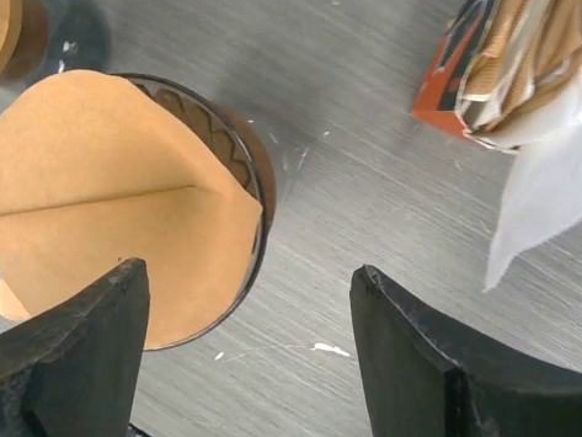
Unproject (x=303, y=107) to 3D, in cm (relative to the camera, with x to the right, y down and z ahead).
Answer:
(0.9, -8.1, 39.0)

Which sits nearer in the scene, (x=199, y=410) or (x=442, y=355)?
(x=442, y=355)

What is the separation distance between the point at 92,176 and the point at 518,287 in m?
0.324

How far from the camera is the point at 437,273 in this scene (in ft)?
1.315

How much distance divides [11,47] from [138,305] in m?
0.203

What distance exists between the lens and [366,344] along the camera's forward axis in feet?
0.426

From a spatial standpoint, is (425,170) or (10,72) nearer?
(10,72)

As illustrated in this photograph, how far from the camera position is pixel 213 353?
1.408 ft

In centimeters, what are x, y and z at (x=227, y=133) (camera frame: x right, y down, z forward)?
(-2.4, -3.2, 19.7)

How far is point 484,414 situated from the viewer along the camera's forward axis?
0.213ft

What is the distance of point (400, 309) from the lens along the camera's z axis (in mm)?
105

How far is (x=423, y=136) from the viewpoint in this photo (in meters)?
0.385

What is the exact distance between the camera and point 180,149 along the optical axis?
178 millimetres

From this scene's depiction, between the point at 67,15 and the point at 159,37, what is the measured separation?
7.4 centimetres

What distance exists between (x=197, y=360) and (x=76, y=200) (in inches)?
10.90

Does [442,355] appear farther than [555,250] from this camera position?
No

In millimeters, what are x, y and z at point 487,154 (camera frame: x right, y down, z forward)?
(138, -45, 383)

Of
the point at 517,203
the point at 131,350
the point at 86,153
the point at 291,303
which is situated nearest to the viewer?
the point at 131,350

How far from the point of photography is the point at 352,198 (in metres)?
0.397

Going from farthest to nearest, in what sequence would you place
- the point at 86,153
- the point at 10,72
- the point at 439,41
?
1. the point at 439,41
2. the point at 10,72
3. the point at 86,153

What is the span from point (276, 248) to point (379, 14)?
18.5 centimetres

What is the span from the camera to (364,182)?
1.294ft

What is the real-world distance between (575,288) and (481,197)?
0.094 meters
